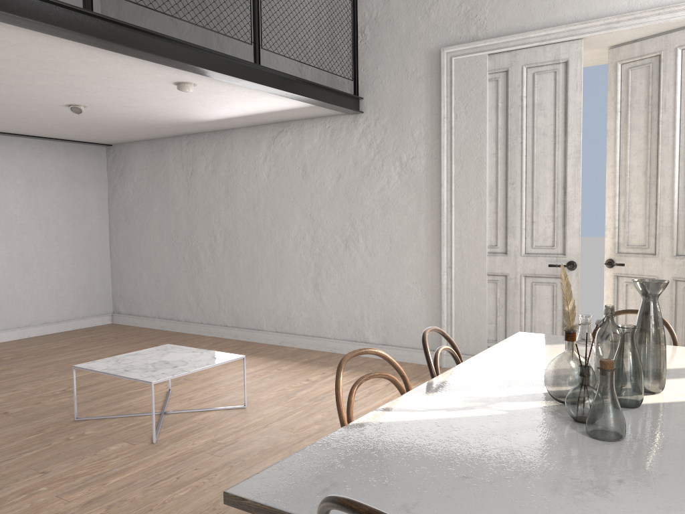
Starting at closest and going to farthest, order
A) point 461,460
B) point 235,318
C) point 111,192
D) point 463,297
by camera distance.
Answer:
point 461,460
point 463,297
point 235,318
point 111,192

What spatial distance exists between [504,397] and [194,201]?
5913 mm

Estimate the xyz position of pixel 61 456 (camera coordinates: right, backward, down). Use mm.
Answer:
(-1679, -3540, 1161)

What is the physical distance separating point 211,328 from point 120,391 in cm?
235

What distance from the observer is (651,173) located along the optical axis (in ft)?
15.7

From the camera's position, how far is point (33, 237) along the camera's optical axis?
24.1 feet

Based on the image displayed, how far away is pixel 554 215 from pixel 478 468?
12.9 feet

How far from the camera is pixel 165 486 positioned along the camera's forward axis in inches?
123

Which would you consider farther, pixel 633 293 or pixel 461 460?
pixel 633 293

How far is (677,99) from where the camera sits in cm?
457

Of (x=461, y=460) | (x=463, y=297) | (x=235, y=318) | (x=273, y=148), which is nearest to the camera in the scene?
(x=461, y=460)

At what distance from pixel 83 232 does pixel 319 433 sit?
17.9 ft

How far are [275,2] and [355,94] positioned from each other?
1560 millimetres

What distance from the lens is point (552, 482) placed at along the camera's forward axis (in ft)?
4.42

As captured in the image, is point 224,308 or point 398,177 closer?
point 398,177

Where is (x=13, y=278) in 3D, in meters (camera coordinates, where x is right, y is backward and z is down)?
(-3.98, -7.17, 0.19)

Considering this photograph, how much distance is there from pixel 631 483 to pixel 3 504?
2.92 metres

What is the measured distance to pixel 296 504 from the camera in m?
1.26

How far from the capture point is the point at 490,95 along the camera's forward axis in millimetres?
5225

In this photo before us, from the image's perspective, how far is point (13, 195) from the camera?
23.4ft

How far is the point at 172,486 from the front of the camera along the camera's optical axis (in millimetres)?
3123

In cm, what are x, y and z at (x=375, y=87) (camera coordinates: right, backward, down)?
(32, -580, -171)

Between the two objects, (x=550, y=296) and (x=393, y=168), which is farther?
(x=393, y=168)
